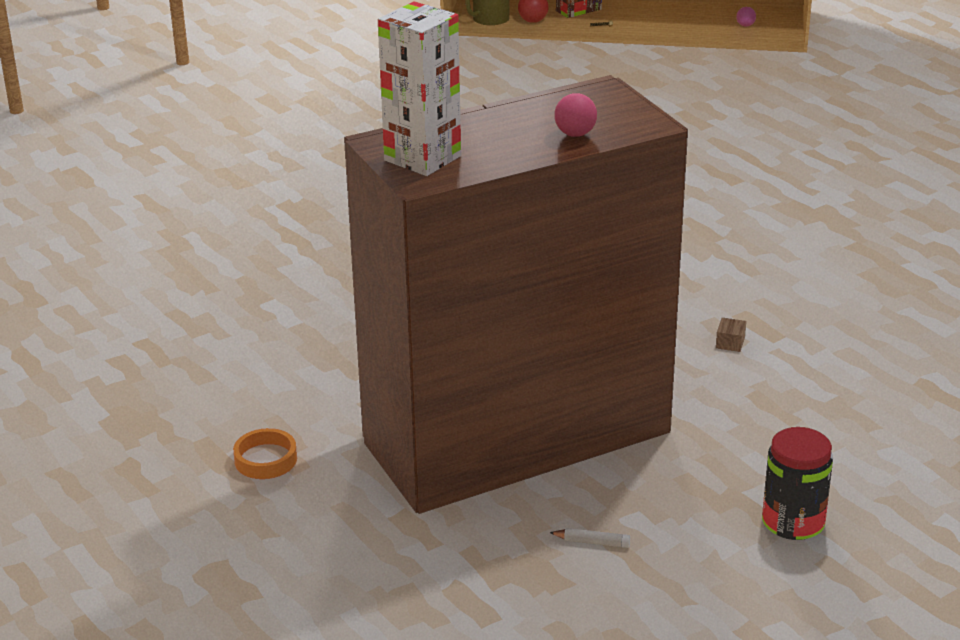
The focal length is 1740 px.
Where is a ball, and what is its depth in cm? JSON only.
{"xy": [575, 115], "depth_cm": 227.3}
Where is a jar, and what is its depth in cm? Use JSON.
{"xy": [797, 483], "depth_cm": 232.2}
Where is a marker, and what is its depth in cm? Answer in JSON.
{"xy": [593, 537], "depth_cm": 237.0}
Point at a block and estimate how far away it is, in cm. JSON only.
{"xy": [730, 334], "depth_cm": 275.7}
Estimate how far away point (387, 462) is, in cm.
250.0
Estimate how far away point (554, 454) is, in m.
2.504
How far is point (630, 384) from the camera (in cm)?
250.4
